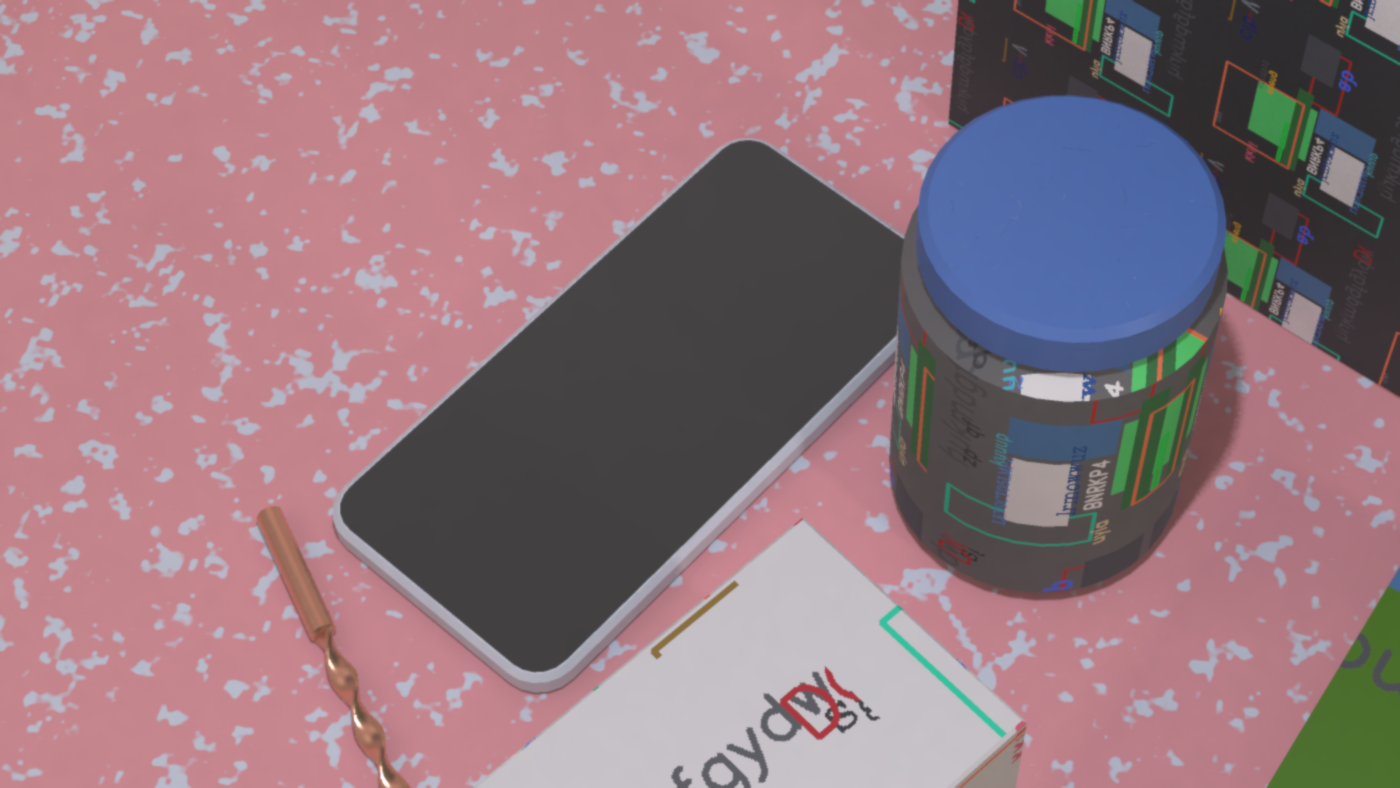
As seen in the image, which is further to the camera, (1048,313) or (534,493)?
(534,493)

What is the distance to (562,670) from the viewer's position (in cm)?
62.6

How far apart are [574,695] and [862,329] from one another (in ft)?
0.393

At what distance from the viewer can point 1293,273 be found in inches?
26.01

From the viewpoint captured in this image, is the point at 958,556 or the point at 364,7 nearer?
the point at 958,556

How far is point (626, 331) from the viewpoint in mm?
675

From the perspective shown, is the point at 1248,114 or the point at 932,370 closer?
the point at 932,370

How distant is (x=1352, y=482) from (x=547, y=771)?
22.9cm

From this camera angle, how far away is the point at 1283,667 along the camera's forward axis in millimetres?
629

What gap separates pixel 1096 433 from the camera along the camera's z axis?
575mm

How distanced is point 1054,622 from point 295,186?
0.233 m

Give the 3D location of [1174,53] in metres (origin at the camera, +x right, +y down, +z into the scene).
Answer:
(0.112, -0.080, 0.632)

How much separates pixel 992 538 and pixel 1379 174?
121 mm

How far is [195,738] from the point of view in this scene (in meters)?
0.627

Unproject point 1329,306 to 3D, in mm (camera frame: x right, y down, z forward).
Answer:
(155, -21, 660)

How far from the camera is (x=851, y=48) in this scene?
733 millimetres

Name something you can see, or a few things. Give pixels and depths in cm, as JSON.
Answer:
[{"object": "jar", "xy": [1053, 340], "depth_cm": 55.0}]

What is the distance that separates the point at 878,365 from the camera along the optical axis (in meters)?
0.669
